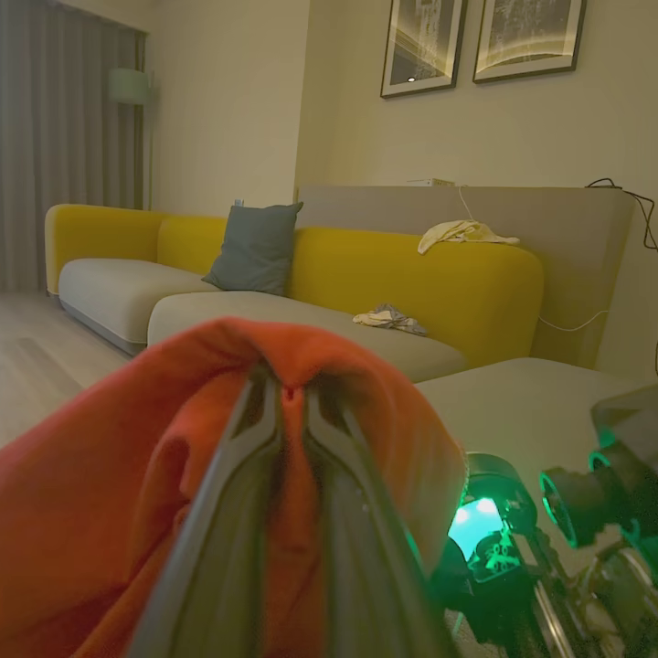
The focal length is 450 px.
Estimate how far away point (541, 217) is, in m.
1.52
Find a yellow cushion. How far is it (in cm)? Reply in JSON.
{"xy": [468, 286], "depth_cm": 144.3}
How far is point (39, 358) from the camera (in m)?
1.90
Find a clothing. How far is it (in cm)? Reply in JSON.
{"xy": [387, 318], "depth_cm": 144.8}
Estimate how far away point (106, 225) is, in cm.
273.9
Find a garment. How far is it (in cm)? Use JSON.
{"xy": [451, 231], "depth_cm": 158.7}
